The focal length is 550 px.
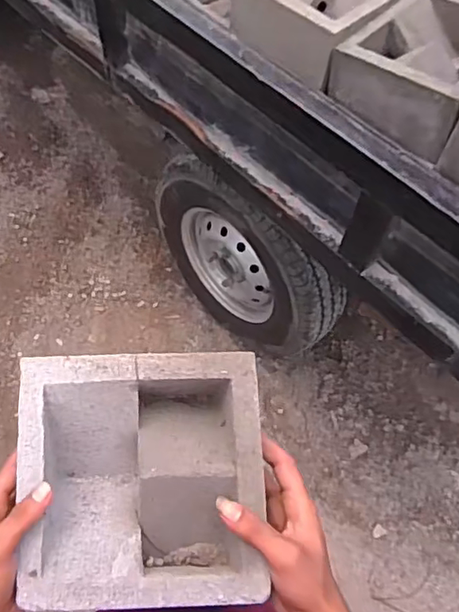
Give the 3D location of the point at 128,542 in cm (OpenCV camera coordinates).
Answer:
(-8.2, 19.3, 42.4)

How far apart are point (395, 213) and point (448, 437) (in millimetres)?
936

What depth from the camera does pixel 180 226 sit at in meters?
1.545

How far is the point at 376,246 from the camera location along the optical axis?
3.210 ft

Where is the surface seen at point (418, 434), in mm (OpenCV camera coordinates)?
(530, 371, 1611)

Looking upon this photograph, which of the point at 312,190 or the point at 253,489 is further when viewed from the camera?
the point at 312,190

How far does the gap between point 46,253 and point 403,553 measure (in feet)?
4.576

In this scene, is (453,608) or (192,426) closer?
(192,426)

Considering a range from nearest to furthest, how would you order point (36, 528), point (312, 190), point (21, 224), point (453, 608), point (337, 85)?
point (36, 528)
point (337, 85)
point (312, 190)
point (453, 608)
point (21, 224)

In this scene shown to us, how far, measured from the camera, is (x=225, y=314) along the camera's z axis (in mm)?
1647

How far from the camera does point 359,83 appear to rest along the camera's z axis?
0.857 meters

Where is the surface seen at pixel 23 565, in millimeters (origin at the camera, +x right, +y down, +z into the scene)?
(-157, 199, 386)

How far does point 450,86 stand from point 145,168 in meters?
1.323

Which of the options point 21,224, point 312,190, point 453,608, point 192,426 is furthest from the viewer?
point 21,224

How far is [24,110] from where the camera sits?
2086 mm

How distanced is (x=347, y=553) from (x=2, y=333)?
117.7 centimetres

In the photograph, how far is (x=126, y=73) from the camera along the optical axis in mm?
1229

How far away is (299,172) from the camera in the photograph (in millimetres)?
1061

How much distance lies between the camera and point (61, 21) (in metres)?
1.290

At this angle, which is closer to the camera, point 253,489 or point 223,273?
point 253,489

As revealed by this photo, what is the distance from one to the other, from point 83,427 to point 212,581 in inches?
6.50

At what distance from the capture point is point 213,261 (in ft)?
5.041

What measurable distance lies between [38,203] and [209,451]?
5.414 ft
